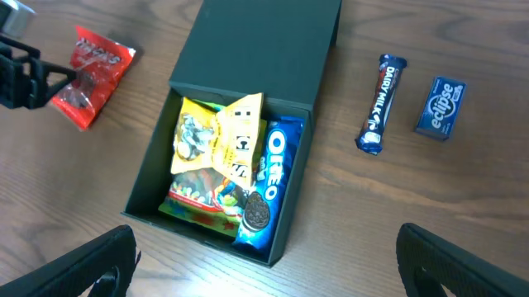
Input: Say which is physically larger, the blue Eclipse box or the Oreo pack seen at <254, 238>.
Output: Larger one: the Oreo pack.
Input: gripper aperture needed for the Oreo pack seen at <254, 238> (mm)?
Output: Around 38 mm across.
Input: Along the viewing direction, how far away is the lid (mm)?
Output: Maybe 352 mm.
